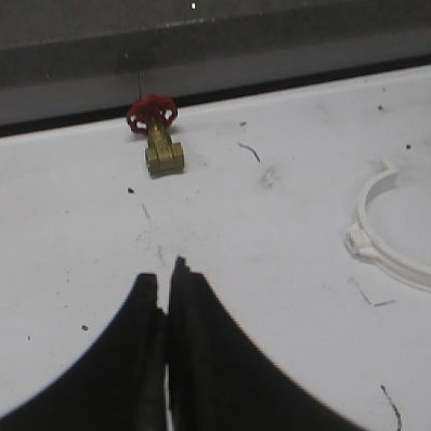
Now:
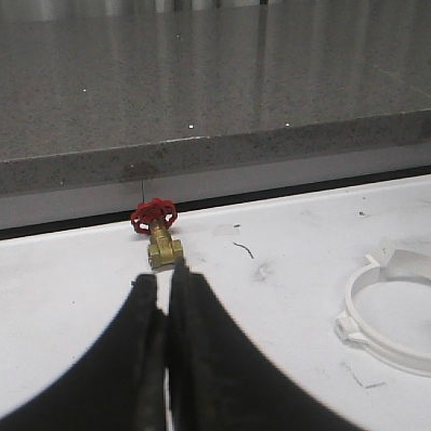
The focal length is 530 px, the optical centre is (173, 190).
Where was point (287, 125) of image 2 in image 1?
[304, 3]
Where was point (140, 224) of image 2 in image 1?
[136, 123]
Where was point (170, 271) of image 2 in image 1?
[170, 176]
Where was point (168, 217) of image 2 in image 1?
[167, 114]
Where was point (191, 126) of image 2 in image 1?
[193, 4]
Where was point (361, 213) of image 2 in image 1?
[380, 108]
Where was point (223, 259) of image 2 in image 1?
[227, 162]
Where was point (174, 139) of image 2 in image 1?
[174, 22]
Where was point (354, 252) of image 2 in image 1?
[370, 154]
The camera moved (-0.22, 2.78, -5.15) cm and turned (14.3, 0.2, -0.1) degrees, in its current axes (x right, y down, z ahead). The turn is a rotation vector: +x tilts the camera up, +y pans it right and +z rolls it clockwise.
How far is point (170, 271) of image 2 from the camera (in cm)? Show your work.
In image 1: (170, 176)
Lens distortion: small
Without the rotation = (170, 176) rotated by (-14.3, -0.2, 0.1) degrees = (168, 310)
Shift in y = 310 − 271 = 39 px
Pixels from centre = 310 − 190 = 120 px
Depth = (focal length × move down − pixels from centre × move ahead) ÷ shift = (530 × 2.78 − 120 × (-5.15)) ÷ 39 = (1473.4 − (-618)) ÷ 39 = 2091.4 ÷ 39 = 53.6 cm
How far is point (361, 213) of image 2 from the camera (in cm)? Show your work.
In image 1: (380, 108)
Lens distortion: small
Without the rotation = (380, 108) rotated by (-14.3, -0.2, 0.1) degrees = (376, 241)
Shift in y = 241 − 213 = 28 px
Pixels from centre = 241 − 190 = 51 px
Depth = (focal length × move down − pixels from centre × move ahead) ÷ shift = (530 × 2.78 − 51 × (-5.15)) ÷ 28 = (1473.4 − (-262.65)) ÷ 28 = 1736.05 ÷ 28 = 62.0 cm
